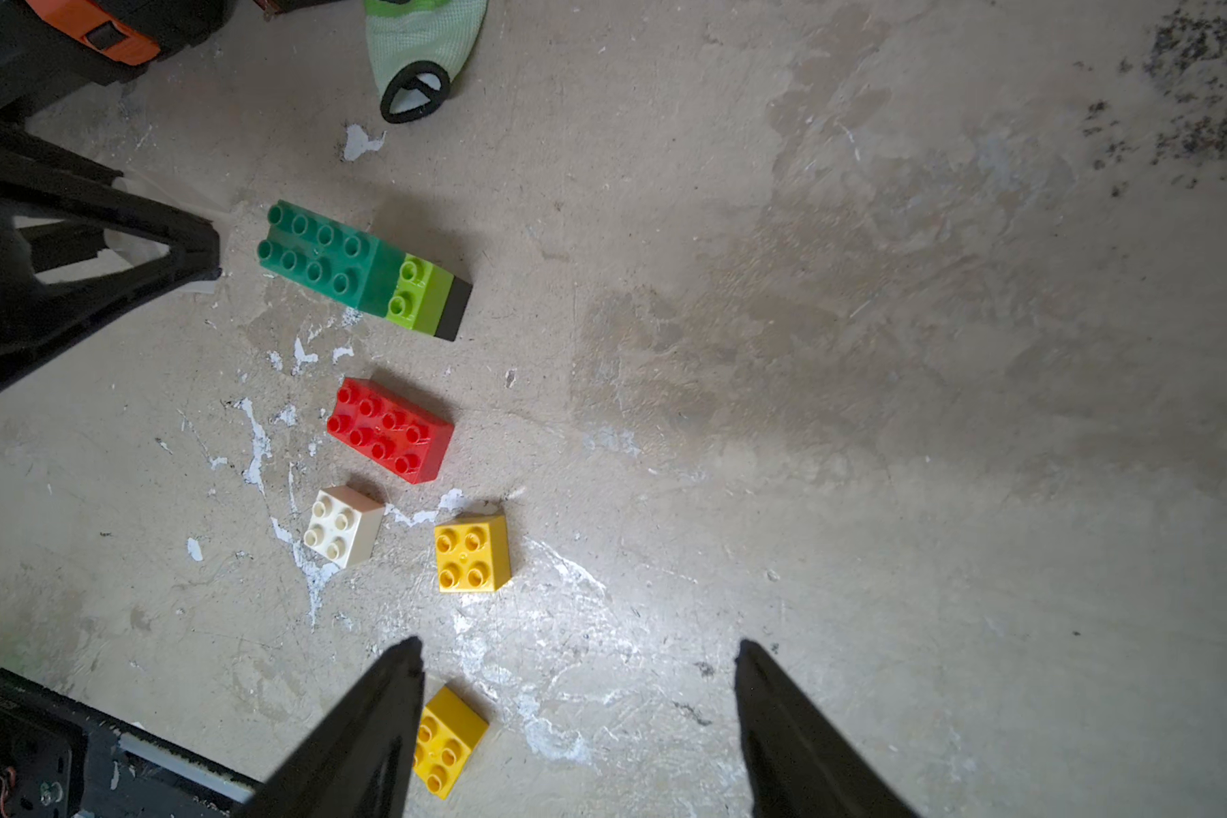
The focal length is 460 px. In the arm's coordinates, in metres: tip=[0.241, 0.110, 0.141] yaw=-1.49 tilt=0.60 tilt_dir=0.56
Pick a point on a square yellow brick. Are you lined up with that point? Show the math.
Square yellow brick: pixel (454, 729)
Where the gripper would land if lowered vertically: (655, 537)
Error right in the picture ~ -0.099 m
Error up in the picture ~ -0.093 m
Picture right, in the arm's axes = (cos(yaw), sin(yaw)) = (cos(-1.49), sin(-1.49)) = (0.081, -0.997)
Picture up, in the arm's axes = (-sin(yaw), cos(yaw)) = (0.997, 0.081)
Move = error right * picture right + error up * picture up = -0.099 * (0.081, -0.997) + (-0.093) * (0.997, 0.081) = (-0.101, 0.091) m
New position = tip + move = (0.241, 0.110) + (-0.101, 0.091) = (0.140, 0.201) m
Length of the move = sqrt((-0.101)**2 + 0.091**2) = 0.136 m
Lined up (within 0.02 m)? 0.136 >= 0.02, so no
